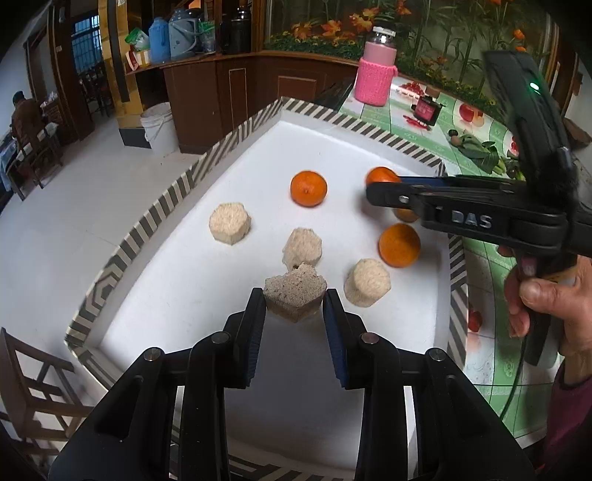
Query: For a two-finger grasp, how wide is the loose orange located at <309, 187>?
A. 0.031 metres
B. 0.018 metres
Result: A.
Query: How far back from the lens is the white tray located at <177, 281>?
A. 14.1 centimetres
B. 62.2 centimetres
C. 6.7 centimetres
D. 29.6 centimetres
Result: A.
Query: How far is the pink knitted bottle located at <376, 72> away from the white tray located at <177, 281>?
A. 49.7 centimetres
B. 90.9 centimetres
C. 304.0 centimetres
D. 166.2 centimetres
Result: A.
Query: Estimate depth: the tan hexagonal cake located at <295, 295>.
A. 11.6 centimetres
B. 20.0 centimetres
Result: A.
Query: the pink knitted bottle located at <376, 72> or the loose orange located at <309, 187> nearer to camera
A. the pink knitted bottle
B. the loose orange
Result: B.
